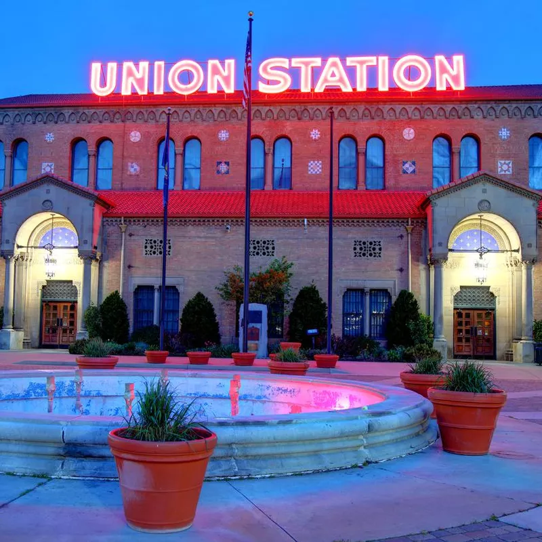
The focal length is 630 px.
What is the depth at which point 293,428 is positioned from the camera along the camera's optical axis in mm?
7410

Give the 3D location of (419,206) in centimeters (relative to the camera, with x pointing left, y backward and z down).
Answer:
(-811, -3416, -349)

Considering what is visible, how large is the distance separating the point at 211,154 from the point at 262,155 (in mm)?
3222

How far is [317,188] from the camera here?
38094 mm

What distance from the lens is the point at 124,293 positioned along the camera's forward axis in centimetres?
3512

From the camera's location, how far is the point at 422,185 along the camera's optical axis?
37.8 m

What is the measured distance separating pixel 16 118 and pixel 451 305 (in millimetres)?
29337

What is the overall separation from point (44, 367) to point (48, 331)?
44.1 feet

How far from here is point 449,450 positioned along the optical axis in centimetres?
899

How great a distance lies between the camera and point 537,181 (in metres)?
37.4

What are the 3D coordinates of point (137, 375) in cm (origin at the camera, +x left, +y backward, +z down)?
(300, -1402, 234)

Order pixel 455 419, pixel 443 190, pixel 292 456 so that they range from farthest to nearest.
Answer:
pixel 443 190 → pixel 455 419 → pixel 292 456

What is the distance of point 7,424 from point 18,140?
3741cm

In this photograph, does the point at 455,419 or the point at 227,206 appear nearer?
the point at 455,419

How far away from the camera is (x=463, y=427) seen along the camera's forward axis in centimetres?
876

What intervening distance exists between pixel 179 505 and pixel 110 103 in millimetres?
37802

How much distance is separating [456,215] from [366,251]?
16.7ft

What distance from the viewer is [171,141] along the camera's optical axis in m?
40.0

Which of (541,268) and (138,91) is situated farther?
(138,91)

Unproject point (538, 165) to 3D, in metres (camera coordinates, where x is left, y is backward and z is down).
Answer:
(-16.02, -37.53, -6.32)

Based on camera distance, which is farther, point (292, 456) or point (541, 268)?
point (541, 268)

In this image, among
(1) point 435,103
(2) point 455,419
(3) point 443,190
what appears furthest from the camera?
(1) point 435,103

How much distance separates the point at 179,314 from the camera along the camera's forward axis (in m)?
35.3
